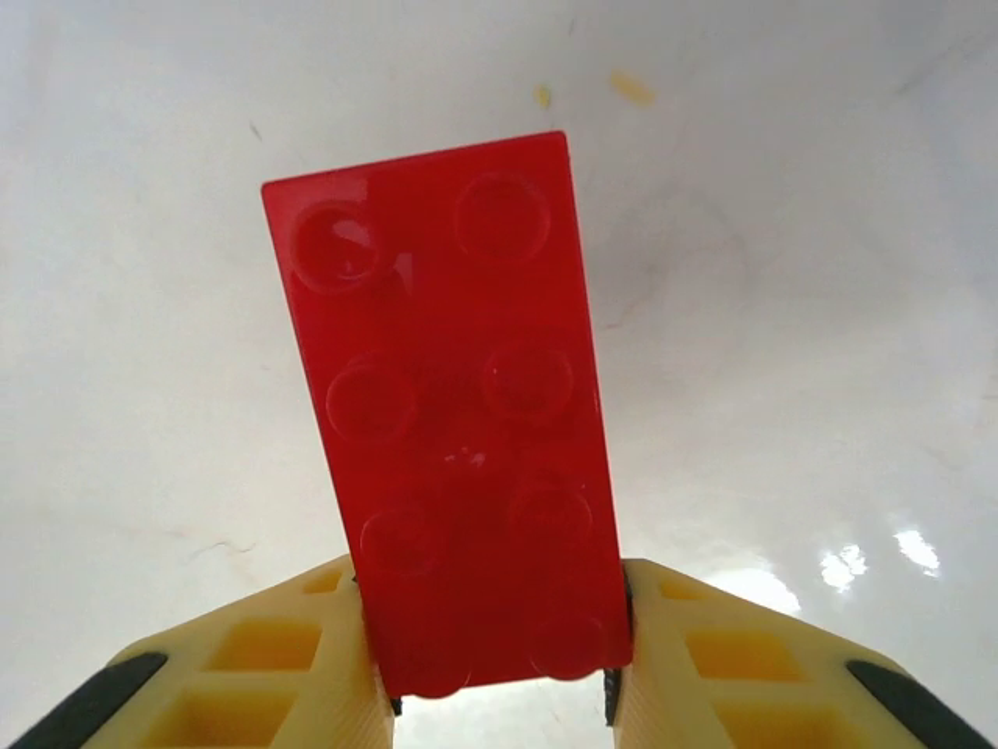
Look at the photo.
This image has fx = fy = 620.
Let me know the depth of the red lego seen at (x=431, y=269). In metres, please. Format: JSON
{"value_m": 0.060}
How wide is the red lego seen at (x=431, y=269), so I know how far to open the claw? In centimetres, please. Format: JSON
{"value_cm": 2.9}
